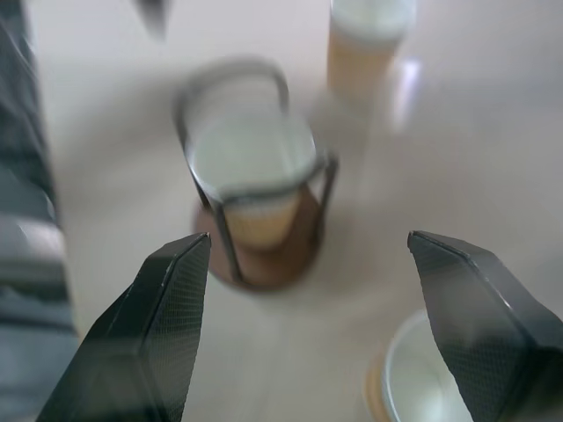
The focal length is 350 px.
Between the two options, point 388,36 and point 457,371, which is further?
point 388,36

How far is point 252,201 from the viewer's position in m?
0.183

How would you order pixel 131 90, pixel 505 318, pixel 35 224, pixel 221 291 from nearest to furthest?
pixel 505 318 < pixel 221 291 < pixel 131 90 < pixel 35 224

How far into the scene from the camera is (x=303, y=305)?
0.256 m

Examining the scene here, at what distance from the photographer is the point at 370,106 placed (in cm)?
35.1

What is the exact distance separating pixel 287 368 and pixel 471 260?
0.192 meters

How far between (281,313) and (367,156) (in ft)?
0.538

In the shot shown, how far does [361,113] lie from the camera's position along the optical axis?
34.7cm

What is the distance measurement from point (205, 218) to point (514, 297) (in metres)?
0.236

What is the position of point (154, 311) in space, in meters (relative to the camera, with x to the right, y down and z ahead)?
(-0.022, 0.018, 0.063)

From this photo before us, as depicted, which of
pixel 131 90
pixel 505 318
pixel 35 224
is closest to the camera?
pixel 505 318

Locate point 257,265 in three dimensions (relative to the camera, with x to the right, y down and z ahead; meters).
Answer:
(-0.015, 0.041, 0.262)

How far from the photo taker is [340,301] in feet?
0.848

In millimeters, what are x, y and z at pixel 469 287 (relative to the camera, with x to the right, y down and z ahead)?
(40, 16, 73)

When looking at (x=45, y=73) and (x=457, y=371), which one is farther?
(x=45, y=73)

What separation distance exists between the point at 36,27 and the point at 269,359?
0.425 meters

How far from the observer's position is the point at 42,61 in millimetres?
359

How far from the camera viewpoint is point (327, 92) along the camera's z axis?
1.171 feet

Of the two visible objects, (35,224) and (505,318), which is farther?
(35,224)

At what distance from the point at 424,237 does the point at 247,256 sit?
7.19 inches

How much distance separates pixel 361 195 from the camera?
30.0 centimetres

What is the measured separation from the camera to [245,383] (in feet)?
0.758

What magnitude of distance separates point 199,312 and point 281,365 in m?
0.167
